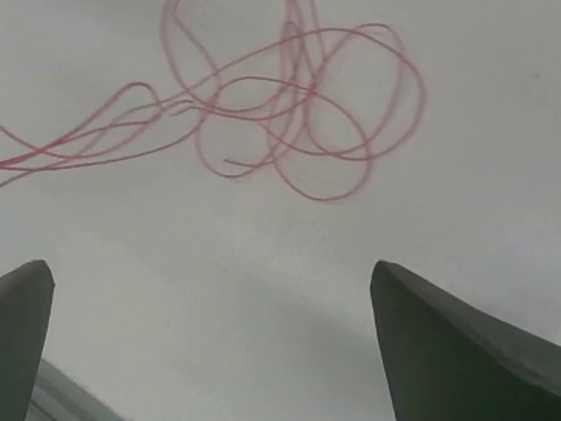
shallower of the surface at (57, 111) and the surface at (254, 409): the surface at (254, 409)
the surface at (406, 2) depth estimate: 0.333 m
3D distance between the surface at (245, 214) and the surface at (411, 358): 0.220 m
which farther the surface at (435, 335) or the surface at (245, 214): the surface at (245, 214)
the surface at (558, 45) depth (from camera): 0.305 m
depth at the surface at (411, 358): 0.125 m
